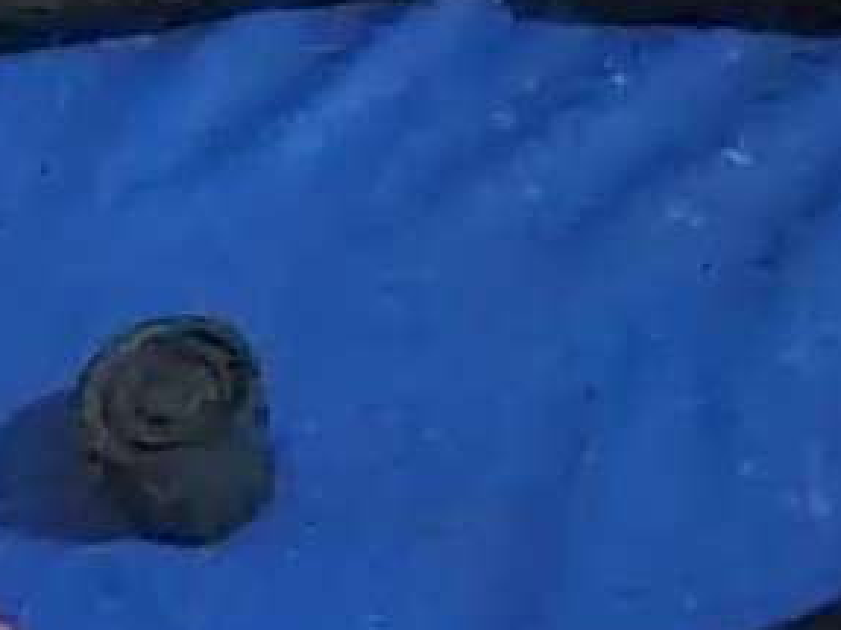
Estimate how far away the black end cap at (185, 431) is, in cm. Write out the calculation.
Edges: (181, 314), (182, 547)
Physical size ≈ 4.6 cm
Apparent size = √((182 - 181)² + (547 - 314)²) = 233 px
Focal length ≈ 1900 px
Distance from the camera = focal length · physical size / apparent size = 1900 · 4.6 / 233 = 37.5 cm
